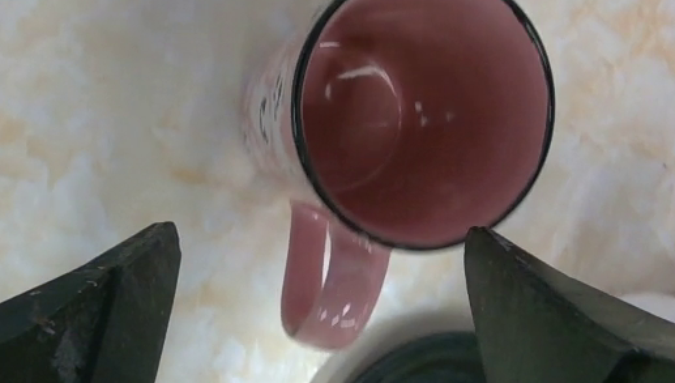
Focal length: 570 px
> Can you tell how far the cup at 421,105 is from the camera?
1: 12.3 centimeters 2: 55.6 centimeters 3: 5.8 centimeters 4: 26.2 centimeters
4
> Can you tell how far point 250,305 is from the camera?
1: 28.1 centimeters 2: 75.3 centimeters 3: 46.0 centimeters 4: 17.1 centimeters
1
> Can you tell how far point 111,218 is from the camera?
1: 25.7 centimeters 2: 9.2 centimeters 3: 15.4 centimeters 4: 5.5 centimeters
1
> Can you tell how far point 289,37 is from the camera?
1: 16.8 centimeters 2: 27.2 centimeters 3: 6.4 centimeters 4: 10.4 centimeters
2
> Can you tell how far point 148,132 is from the camera?
1: 43.0 centimeters 2: 9.3 centimeters 3: 15.5 centimeters 4: 25.8 centimeters
4
